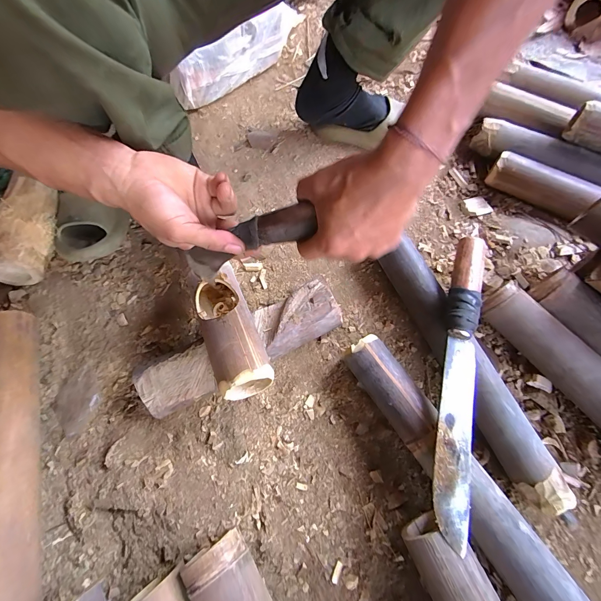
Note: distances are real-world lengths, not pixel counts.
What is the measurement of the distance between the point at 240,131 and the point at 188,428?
1.828 feet

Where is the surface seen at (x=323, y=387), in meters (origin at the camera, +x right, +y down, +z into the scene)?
(0.031, 0.119, 0.415)

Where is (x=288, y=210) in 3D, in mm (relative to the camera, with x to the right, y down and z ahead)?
(-11, -84, 279)

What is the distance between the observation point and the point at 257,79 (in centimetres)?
67.0

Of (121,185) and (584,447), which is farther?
(584,447)

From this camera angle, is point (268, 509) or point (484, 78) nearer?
point (484, 78)

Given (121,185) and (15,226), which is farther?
(15,226)

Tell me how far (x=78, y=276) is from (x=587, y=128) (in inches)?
32.39

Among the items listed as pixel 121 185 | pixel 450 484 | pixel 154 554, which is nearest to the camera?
pixel 121 185

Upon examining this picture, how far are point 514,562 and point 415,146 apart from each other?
39.2cm

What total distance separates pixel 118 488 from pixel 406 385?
362mm

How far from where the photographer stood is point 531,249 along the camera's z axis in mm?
462

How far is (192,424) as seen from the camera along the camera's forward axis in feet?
1.32

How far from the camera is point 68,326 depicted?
0.45 meters

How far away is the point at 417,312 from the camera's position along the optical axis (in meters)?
0.42

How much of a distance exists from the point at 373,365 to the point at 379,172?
0.759 ft

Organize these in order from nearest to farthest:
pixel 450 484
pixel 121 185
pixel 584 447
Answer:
pixel 121 185, pixel 450 484, pixel 584 447

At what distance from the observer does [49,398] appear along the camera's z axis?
1.340ft

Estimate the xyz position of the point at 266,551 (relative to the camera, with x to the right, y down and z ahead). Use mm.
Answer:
(-38, 285, 342)

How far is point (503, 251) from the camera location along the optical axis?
1.519 feet

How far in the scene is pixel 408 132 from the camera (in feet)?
0.67

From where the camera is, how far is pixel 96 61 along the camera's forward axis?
0.19m

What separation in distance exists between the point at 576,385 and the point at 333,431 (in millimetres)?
298
